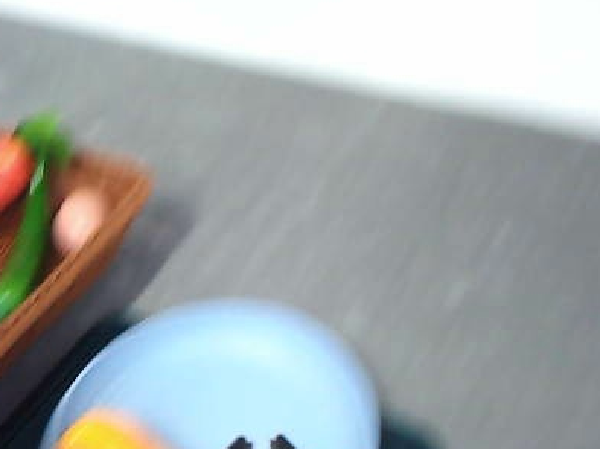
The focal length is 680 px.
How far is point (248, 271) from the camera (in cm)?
56.6
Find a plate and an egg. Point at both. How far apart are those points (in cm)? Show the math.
Plate: at (209, 373), depth ≈ 48.0 cm
Egg: at (81, 213), depth ≈ 53.7 cm
Gap across the image ≈ 15.8 cm
Depth gap = 53.7 − 48.0 = 5.7 cm
Straight-line distance = √(gap across the image² + depth gap²) = √(15.8² + 5.7²) = 16.8 cm
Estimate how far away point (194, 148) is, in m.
0.699
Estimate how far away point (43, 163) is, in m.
0.564
